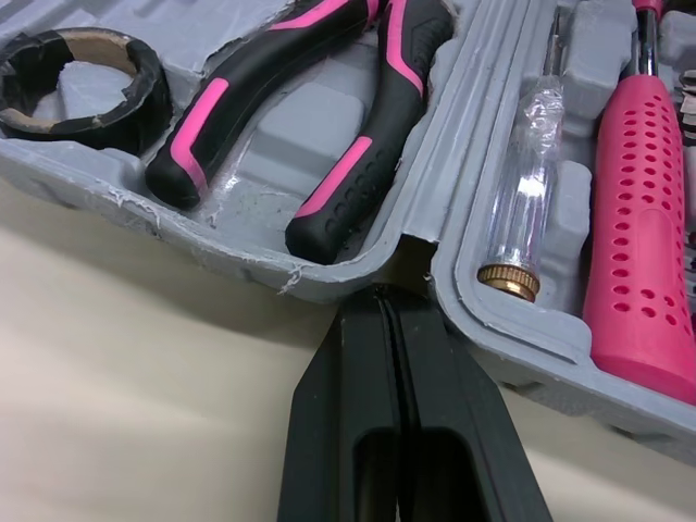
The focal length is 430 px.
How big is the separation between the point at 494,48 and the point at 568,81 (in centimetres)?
2.4

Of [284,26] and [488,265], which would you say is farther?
[284,26]

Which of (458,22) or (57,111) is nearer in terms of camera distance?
(57,111)

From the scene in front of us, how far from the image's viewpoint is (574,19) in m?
0.139

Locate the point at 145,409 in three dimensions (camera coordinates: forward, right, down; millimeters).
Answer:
(89, -43, 32)

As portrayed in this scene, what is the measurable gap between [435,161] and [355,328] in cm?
4.4

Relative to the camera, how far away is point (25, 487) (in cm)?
8.2

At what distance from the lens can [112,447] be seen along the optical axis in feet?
0.282

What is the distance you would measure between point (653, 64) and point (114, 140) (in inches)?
6.14

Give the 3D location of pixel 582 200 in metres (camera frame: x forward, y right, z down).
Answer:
(0.104, 0.058, -0.015)

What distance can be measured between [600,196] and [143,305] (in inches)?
4.53

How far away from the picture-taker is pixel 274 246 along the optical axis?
3.78 inches

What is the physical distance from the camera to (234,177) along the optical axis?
0.104 meters

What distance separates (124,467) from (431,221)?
0.079m

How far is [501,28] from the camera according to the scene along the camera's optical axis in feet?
0.435

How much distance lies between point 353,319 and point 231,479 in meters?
0.042

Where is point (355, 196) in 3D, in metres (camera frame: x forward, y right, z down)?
(0.091, 0.001, -0.014)

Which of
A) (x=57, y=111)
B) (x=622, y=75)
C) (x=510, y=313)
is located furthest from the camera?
(x=622, y=75)

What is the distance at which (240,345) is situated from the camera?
0.095m

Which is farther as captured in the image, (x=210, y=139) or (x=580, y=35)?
(x=580, y=35)

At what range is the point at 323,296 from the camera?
0.082 meters

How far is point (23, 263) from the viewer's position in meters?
0.100

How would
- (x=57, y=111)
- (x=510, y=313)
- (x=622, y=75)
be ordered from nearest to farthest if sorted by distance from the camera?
(x=510, y=313)
(x=57, y=111)
(x=622, y=75)
